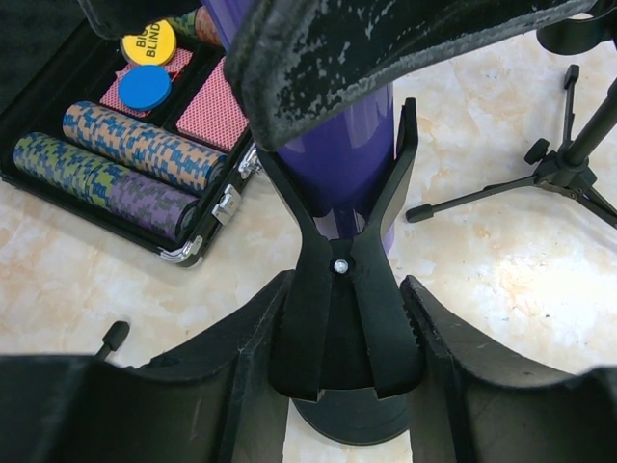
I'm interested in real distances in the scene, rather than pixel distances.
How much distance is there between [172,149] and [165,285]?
4.43 inches

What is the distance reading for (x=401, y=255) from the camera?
332mm

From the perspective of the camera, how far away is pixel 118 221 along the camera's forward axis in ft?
1.14

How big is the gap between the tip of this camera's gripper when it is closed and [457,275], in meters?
0.20

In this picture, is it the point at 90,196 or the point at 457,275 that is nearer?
the point at 457,275

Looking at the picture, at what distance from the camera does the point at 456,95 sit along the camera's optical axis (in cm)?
37.8

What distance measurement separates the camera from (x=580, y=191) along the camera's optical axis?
0.30 metres

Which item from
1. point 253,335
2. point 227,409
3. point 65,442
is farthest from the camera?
point 253,335

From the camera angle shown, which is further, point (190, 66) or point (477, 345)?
point (190, 66)

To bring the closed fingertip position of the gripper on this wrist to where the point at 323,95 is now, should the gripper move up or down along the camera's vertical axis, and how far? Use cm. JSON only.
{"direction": "up", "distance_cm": 3.9}

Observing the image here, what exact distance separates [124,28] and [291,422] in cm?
28.3

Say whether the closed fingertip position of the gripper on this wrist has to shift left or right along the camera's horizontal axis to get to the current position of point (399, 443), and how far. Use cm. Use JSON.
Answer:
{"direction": "right", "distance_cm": 5.0}

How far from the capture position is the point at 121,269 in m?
0.37

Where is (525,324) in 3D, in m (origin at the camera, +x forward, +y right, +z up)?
(0.296, 0.162, -0.069)

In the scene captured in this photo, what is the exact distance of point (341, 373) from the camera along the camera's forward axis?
0.10 meters

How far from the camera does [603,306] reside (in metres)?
0.29

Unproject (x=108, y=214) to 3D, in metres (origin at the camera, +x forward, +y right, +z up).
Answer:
(0.350, -0.160, 0.014)

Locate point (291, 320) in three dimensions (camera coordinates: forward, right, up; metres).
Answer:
(0.100, -0.004, -0.021)

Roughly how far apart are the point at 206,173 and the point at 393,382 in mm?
274

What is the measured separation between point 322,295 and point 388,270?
17 mm

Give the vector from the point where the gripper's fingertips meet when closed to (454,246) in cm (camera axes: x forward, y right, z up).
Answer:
(17.8, 10.4, 0.7)

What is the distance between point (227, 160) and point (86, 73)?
19.0cm

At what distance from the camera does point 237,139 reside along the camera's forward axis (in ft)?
1.14

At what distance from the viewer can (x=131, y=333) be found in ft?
1.14

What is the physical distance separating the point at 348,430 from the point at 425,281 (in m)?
0.12

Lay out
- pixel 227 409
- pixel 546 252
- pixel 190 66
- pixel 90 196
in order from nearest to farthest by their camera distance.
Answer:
1. pixel 227 409
2. pixel 546 252
3. pixel 90 196
4. pixel 190 66

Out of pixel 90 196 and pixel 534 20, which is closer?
pixel 534 20
